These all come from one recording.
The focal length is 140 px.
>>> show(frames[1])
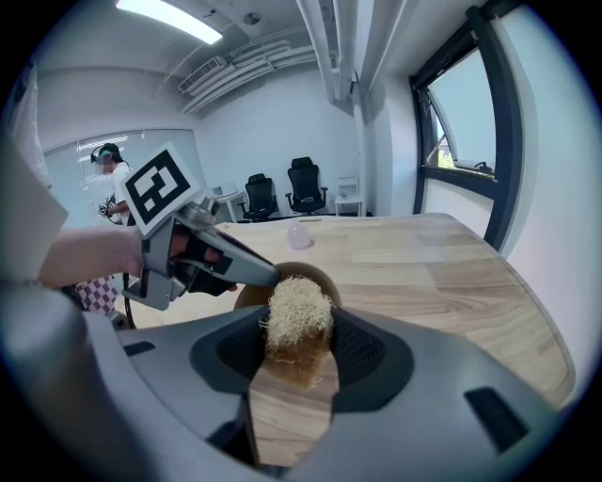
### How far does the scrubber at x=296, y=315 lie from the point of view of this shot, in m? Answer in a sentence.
The scrubber at x=296, y=315 has a depth from the camera of 0.078 meters.

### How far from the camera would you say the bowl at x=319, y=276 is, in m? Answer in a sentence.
Along the camera's viewing axis, the bowl at x=319, y=276 is 0.156 meters out.

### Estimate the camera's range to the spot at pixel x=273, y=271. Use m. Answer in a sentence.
From the lens, the spot at pixel x=273, y=271 is about 0.160 meters away.

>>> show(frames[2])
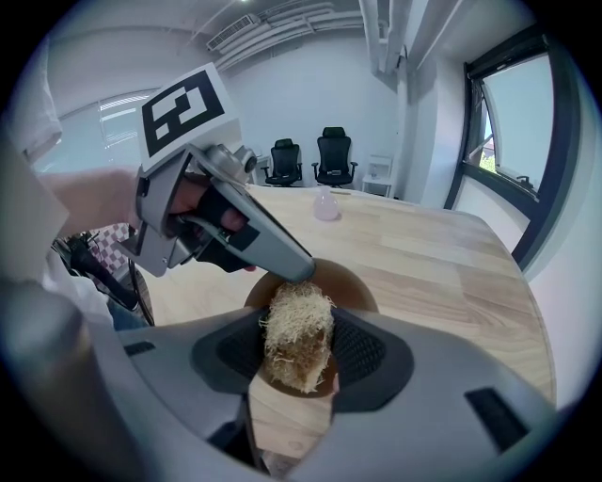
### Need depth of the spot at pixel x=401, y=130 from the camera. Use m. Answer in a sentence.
The distance from the camera to the spot at pixel x=401, y=130 is 1.266 meters.

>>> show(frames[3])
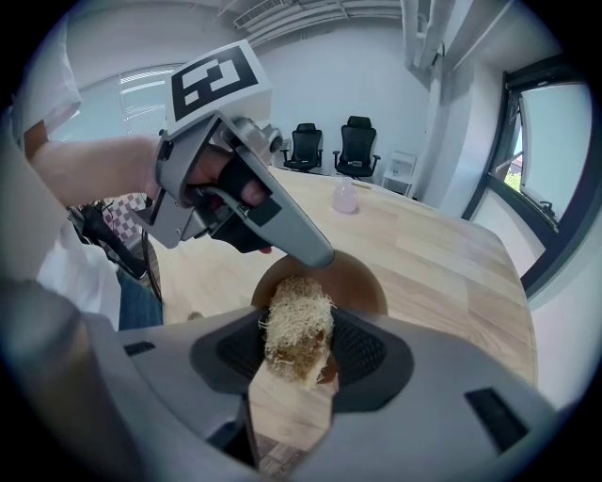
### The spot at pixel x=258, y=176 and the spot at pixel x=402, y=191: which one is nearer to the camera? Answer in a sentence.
Checking the spot at pixel x=258, y=176 against the spot at pixel x=402, y=191, the one with less depth is the spot at pixel x=258, y=176.

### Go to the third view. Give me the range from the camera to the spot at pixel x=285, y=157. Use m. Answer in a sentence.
Seen from the camera, the spot at pixel x=285, y=157 lies at a depth of 2.163 meters.

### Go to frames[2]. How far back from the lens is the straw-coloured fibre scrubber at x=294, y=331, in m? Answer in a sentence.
The straw-coloured fibre scrubber at x=294, y=331 lies at roughly 0.071 meters from the camera.

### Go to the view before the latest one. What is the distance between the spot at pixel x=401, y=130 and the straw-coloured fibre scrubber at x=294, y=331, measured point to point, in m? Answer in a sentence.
The spot at pixel x=401, y=130 and the straw-coloured fibre scrubber at x=294, y=331 sit about 2.185 meters from each other.

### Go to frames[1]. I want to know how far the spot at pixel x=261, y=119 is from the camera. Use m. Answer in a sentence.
The spot at pixel x=261, y=119 has a depth from the camera of 2.042 meters.

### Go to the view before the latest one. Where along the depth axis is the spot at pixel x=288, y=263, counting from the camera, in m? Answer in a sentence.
The spot at pixel x=288, y=263 is at a depth of 0.104 meters.

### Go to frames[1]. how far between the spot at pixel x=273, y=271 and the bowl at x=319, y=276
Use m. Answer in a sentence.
The Euclidean distance from the spot at pixel x=273, y=271 to the bowl at x=319, y=276 measures 0.053 meters.

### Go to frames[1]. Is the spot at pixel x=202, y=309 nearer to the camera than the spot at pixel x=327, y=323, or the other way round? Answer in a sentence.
Between the spot at pixel x=327, y=323 and the spot at pixel x=202, y=309, the one closer to the camera is the spot at pixel x=327, y=323.

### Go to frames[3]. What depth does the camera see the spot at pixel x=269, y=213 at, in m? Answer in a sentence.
The camera is separated from the spot at pixel x=269, y=213 by 0.087 meters.

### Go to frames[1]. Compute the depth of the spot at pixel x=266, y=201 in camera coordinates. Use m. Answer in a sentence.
The camera is separated from the spot at pixel x=266, y=201 by 2.511 meters.

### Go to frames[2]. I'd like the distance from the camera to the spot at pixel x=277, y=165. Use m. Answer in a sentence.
The camera sees the spot at pixel x=277, y=165 at a depth of 2.363 meters.

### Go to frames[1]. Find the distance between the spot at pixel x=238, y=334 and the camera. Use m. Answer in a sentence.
The distance between the lens and the spot at pixel x=238, y=334 is 0.057 meters.

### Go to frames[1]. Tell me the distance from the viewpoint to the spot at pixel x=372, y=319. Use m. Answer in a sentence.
Measured from the camera, the spot at pixel x=372, y=319 is 0.065 meters away.

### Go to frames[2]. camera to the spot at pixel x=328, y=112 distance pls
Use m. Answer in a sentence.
The spot at pixel x=328, y=112 sits 1.762 meters from the camera.

